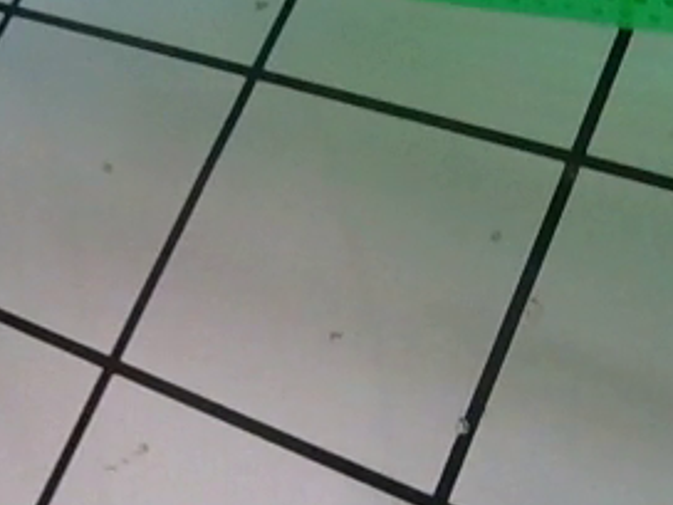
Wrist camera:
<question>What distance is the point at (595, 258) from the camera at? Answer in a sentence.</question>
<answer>Looking through the camera, the point at (595, 258) is about 261 mm away.</answer>
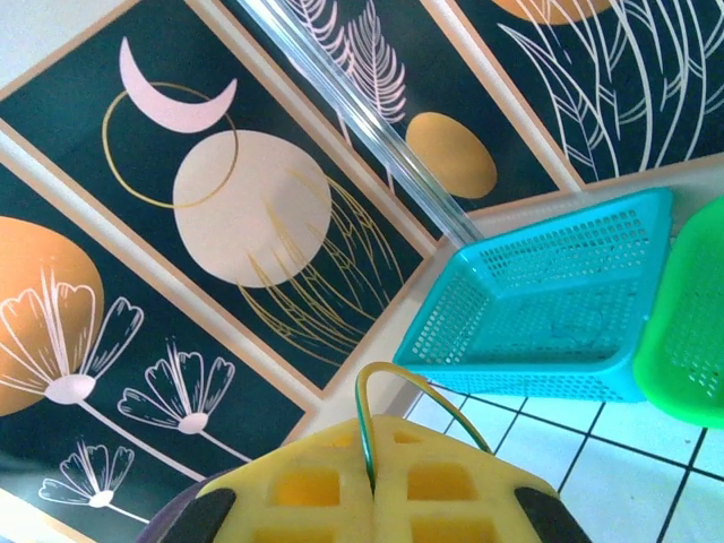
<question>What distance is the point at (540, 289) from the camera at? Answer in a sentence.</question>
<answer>Looking through the camera, the point at (540, 289) is about 696 mm away.</answer>
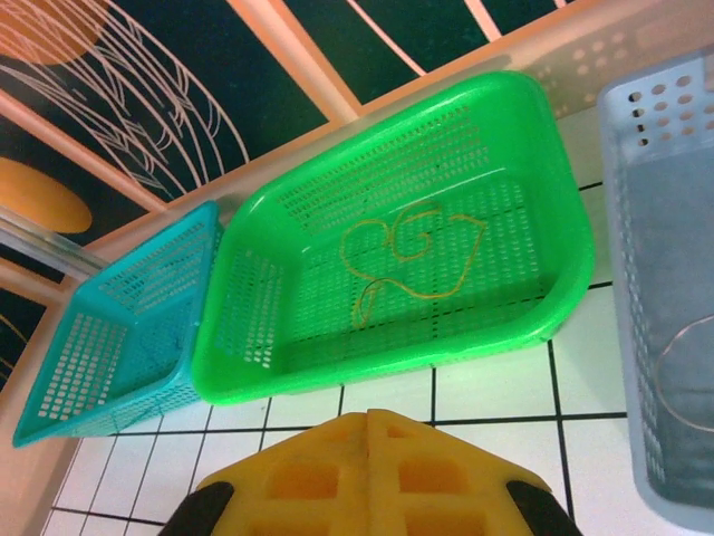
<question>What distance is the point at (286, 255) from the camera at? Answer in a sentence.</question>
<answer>Looking through the camera, the point at (286, 255) is about 558 mm away.</answer>
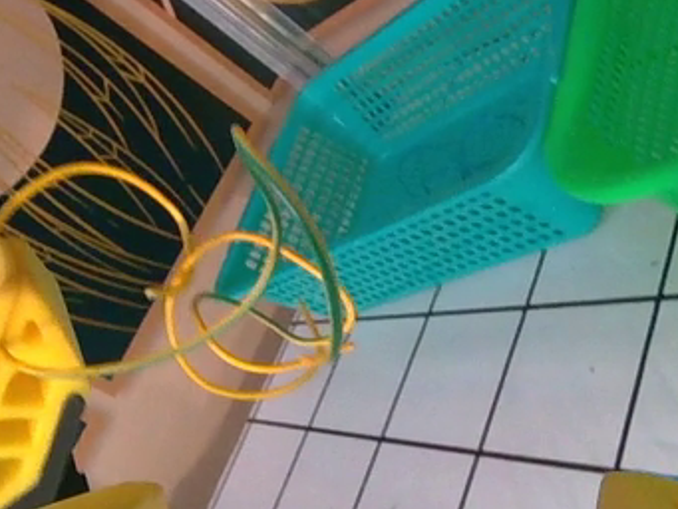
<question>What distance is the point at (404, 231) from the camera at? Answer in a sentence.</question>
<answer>Looking through the camera, the point at (404, 231) is about 514 mm away.</answer>
